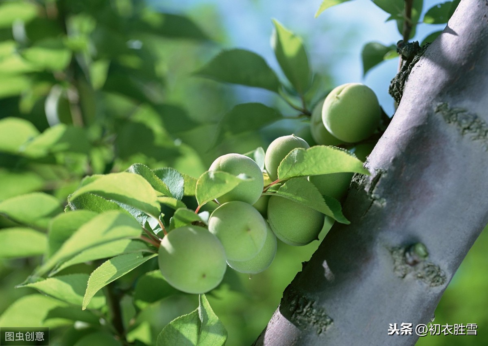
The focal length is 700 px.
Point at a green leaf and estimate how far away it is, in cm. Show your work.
Pixel: (94, 236)
Opposite edges: (34, 273), (132, 217)
Size in the image = sqrt((132 - 34)**2 + (273 - 217)**2) = 113 px
Real size ~ 4.3 cm
Depth = focal length * real size / size in the image = 700 * 4.3 / 113 = 26.6 cm
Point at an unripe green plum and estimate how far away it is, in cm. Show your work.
Pixel: (192, 260)
Opposite edges: (166, 235), (218, 284)
Size in the image = sqrt((218 - 166)**2 + (284 - 235)**2) = 71 px
Real size ~ 3.1 cm
Depth = focal length * real size / size in the image = 700 * 3.1 / 71 = 30.6 cm
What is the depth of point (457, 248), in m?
0.322
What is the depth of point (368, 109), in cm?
39.0
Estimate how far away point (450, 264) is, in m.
0.322
